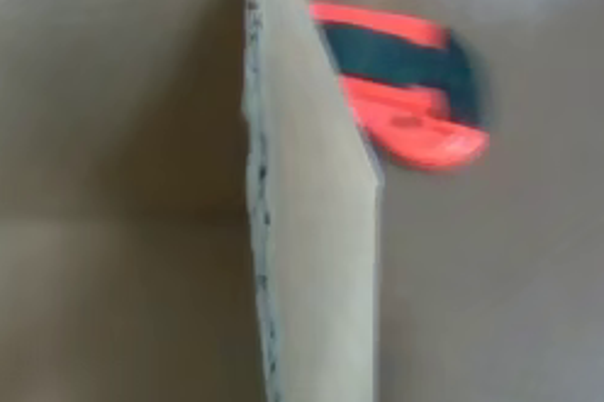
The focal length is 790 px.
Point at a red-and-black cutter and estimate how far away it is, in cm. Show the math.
Position in the image: (405, 67)
Opposite edges: (382, 14), (446, 169)
Size in the image = √((446 - 382)² + (169 - 14)²) = 168 px
Real size ≈ 4.4 cm
Distance from the camera = focal length × real size / size in the image = 790 × 4.4 / 168 = 20.7 cm
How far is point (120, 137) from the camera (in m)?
0.154
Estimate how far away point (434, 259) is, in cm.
20.3
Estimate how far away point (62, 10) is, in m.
0.119
